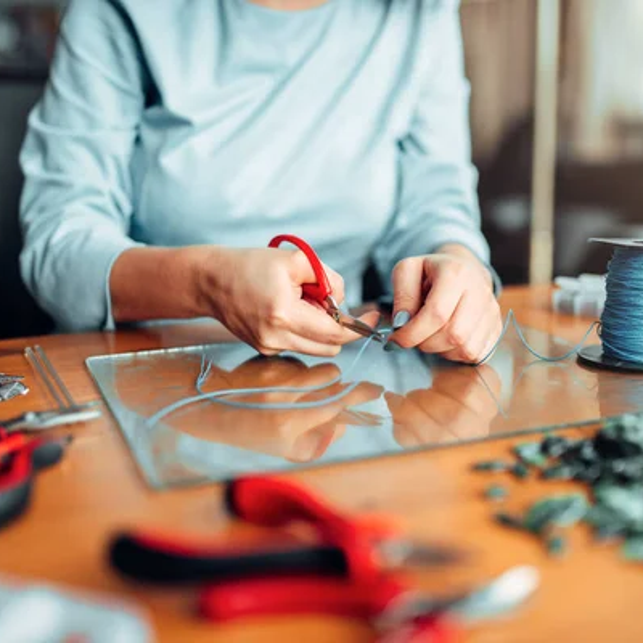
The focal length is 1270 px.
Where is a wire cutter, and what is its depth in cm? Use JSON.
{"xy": [277, 555], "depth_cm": 43.2}
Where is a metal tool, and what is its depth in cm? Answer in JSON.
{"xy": [372, 602], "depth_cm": 42.5}
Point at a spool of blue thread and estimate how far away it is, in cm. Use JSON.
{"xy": [638, 309], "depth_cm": 67.3}
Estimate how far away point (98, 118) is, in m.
0.82
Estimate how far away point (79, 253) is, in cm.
76.3
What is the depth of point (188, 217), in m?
0.84
